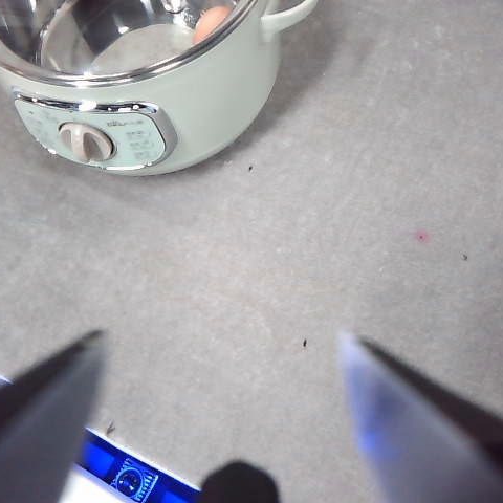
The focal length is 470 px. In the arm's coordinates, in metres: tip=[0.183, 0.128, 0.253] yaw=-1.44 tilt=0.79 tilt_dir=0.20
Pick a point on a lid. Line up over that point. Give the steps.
Lid: at (71, 42)
Going straight down, the gripper lands at: (252, 416)
Error right in the picture ≈ -0.165 m
Error up in the picture ≈ 0.327 m
Picture right, in the arm's axes = (cos(yaw), sin(yaw)) = (cos(-1.44), sin(-1.44)) = (0.130, -0.991)
Picture up, in the arm's axes = (-sin(yaw), cos(yaw)) = (0.991, 0.130)
Move = error right × picture right + error up × picture up = -0.165 × (0.130, -0.991) + 0.327 × (0.991, 0.130) = (0.303, 0.206) m
New position = tip + move = (0.183, 0.128) + (0.303, 0.206) = (0.486, 0.334) m
Distance to move = √(0.303² + 0.206²) = 0.366 m
Lined up before the move (within 0.02 m)? 0.366 ≥ 0.02, so no
